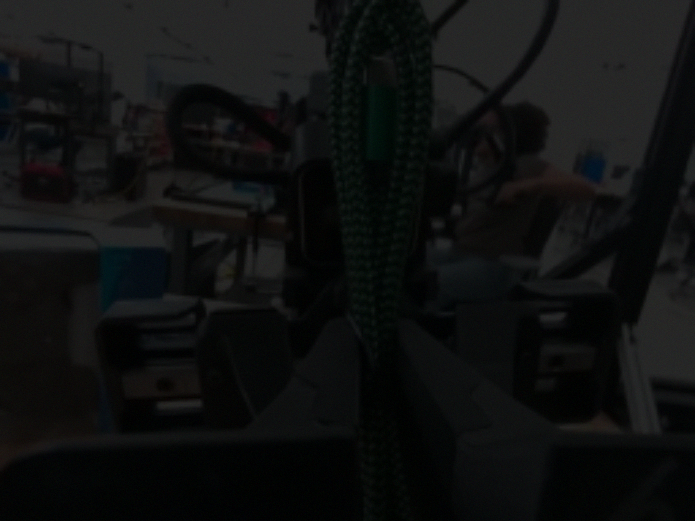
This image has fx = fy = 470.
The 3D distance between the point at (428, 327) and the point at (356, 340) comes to 7.2 cm.
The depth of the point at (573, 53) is 425.3 cm.
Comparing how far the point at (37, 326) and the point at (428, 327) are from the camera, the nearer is the point at (428, 327).
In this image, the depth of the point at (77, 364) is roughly 38.2 cm.
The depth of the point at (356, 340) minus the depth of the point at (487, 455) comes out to 4.1 cm.
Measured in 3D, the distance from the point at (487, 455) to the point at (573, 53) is 503.9 cm.
